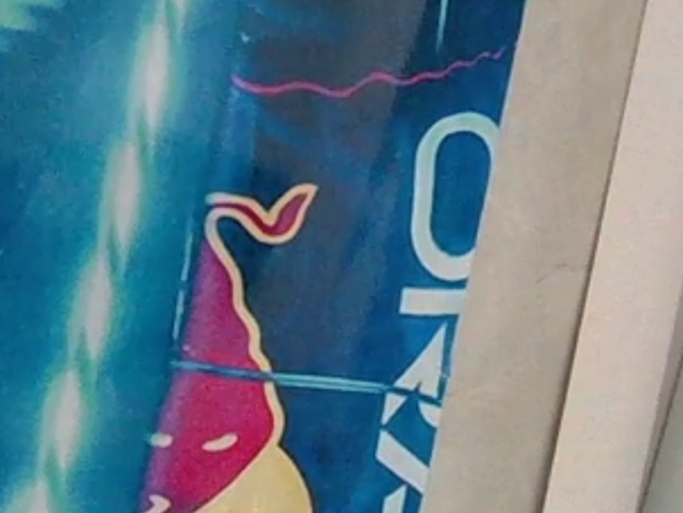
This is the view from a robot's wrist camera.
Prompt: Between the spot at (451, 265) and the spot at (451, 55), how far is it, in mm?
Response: 37 millimetres

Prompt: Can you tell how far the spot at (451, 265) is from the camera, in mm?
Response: 160 millimetres

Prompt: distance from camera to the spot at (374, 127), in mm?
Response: 145 millimetres

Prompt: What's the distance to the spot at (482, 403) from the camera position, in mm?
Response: 173 millimetres

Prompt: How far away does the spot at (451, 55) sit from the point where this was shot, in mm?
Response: 149 millimetres

